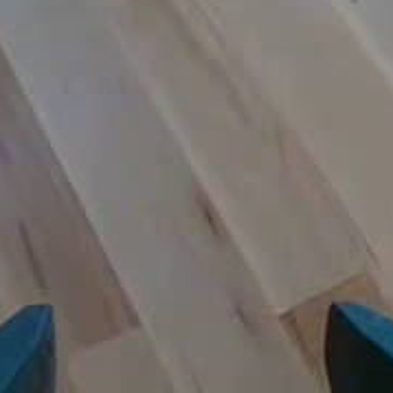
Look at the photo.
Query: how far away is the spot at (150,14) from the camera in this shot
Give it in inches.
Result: The depth is 11.8 inches.
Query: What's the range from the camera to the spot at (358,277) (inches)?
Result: It's 10.4 inches away.
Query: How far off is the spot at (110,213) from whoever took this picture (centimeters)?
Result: I'd estimate 26.1 centimeters.
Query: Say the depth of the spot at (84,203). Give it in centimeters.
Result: Around 26.1 centimeters.
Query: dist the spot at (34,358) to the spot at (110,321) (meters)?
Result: Straight line: 0.163 meters.
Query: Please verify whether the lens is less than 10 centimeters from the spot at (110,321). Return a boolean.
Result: False
